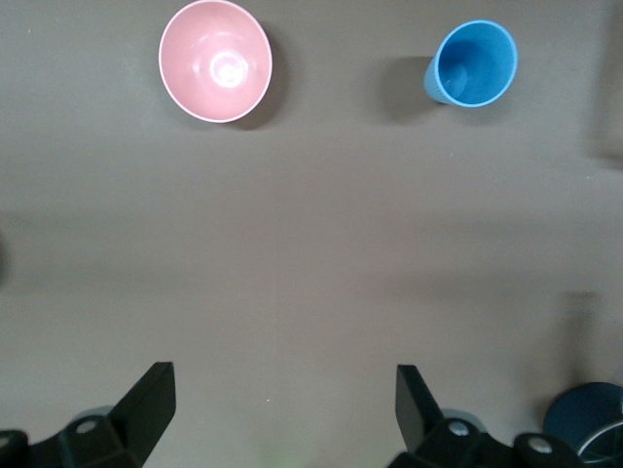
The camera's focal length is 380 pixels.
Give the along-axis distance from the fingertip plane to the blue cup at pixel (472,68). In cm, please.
32.4 centimeters ahead.

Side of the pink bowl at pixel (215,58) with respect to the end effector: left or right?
It's left for the pink bowl at pixel (215,58).

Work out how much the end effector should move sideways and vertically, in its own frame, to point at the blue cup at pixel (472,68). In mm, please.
It's 210 millimeters to the right and 229 millimeters up in the gripper's frame.

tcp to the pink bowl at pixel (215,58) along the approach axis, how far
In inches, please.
Close to 14.0 inches.

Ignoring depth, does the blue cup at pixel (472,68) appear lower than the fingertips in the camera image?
No.

